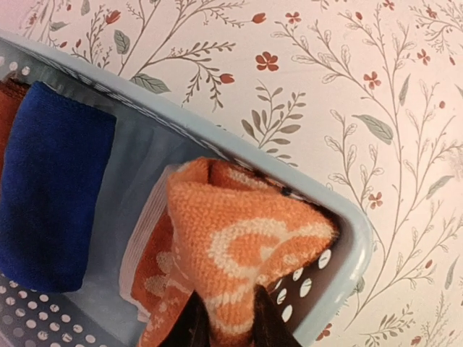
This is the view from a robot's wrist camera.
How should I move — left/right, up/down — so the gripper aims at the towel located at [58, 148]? Jog 10.6 cm to the left and 4.4 cm up.
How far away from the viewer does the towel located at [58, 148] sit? Approximately 12.8 cm.
